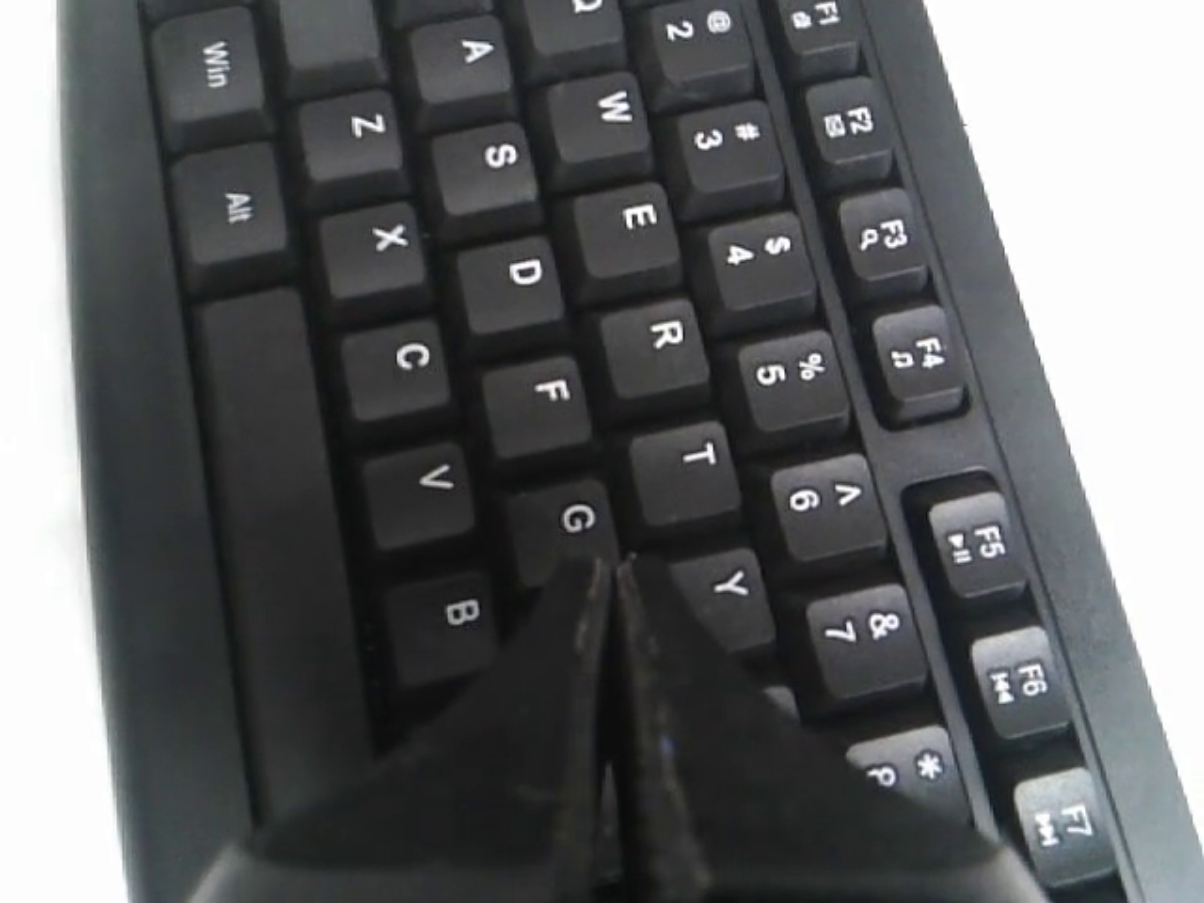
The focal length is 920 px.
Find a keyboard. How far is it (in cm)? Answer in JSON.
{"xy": [465, 296], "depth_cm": 13.7}
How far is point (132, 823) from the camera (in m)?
0.127
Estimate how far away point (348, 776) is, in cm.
12.4
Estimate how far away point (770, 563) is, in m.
0.132
